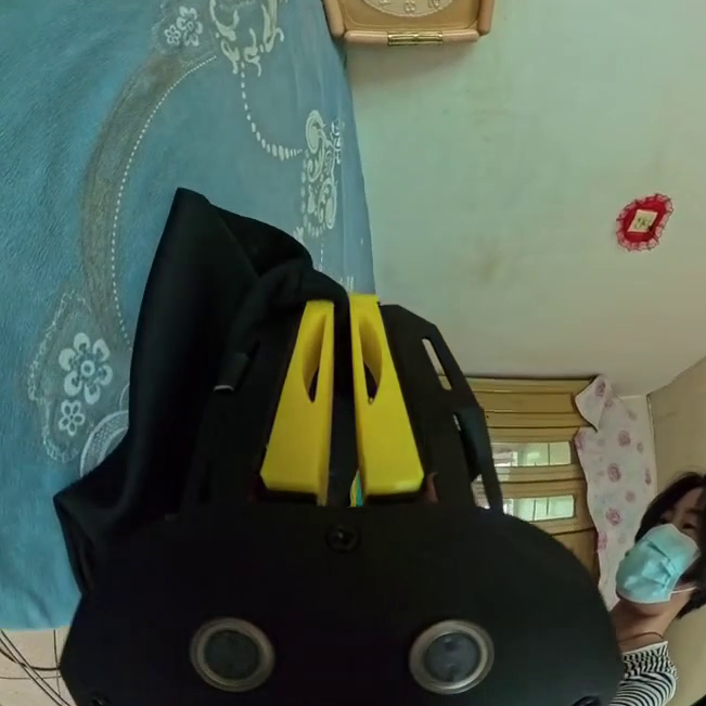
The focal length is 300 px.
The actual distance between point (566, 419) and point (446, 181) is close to 76 inches.
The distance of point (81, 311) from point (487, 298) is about 59 inches.
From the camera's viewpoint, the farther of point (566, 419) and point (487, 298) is point (566, 419).
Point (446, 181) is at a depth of 33 inches.
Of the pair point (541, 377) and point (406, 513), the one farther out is point (541, 377).
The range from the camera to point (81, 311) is 5 inches.
